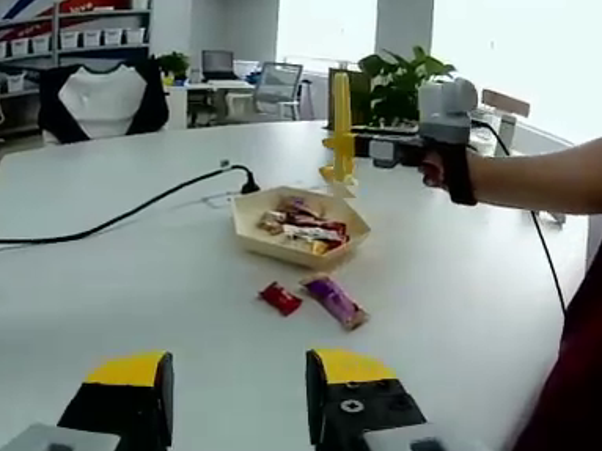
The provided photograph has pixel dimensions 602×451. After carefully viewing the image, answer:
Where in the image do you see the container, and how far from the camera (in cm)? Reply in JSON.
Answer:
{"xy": [302, 228], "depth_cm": 48.8}

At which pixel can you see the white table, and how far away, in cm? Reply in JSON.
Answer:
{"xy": [121, 274], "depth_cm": 35.4}

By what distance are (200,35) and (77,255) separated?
516.2 cm

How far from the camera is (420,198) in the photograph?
719 mm

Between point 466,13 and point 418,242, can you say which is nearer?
point 418,242

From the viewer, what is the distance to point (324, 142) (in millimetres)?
418

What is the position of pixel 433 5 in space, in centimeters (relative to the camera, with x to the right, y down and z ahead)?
(116.9, -173.0, 210.7)

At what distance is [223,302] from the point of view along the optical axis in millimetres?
347

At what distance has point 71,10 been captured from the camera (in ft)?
10.102

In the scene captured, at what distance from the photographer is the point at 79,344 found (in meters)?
0.248

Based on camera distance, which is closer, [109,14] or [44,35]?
[44,35]

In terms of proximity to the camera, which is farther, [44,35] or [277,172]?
[44,35]

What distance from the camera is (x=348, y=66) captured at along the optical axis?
3.087 meters

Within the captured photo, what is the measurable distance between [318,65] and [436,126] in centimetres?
351.3

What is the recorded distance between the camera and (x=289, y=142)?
1.018m

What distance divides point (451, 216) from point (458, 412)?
0.481m

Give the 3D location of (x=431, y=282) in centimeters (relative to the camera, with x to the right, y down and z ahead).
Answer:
(18.5, 7.9, 43.4)

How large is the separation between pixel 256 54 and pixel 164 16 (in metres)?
1.513

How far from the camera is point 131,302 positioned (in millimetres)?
317
